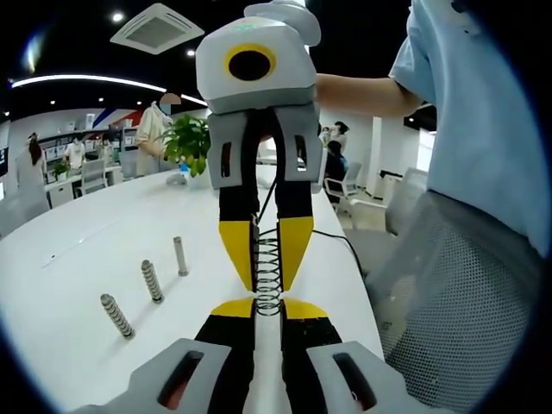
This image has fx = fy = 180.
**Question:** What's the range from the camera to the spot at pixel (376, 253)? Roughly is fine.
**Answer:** 0.77 metres.

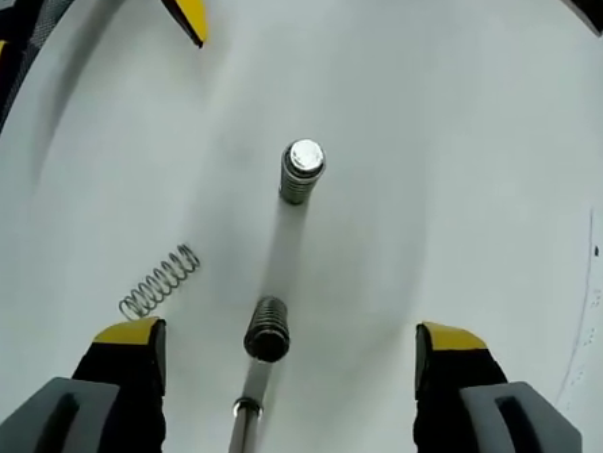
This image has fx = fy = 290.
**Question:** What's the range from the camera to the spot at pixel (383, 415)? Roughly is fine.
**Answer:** 0.14 metres.

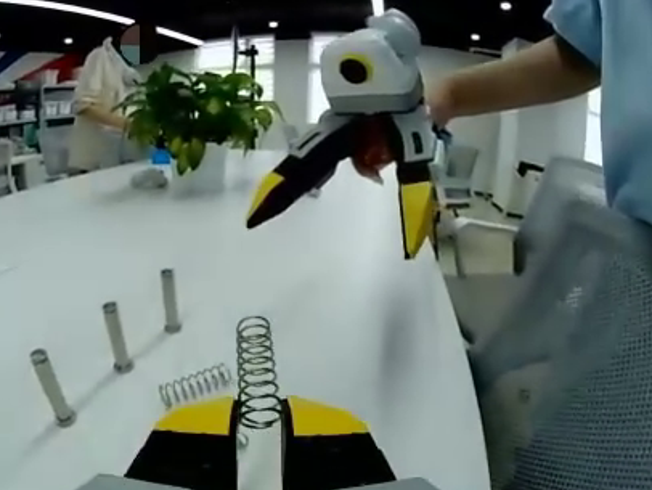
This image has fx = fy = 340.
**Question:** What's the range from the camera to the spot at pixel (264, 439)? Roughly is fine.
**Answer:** 0.18 metres.

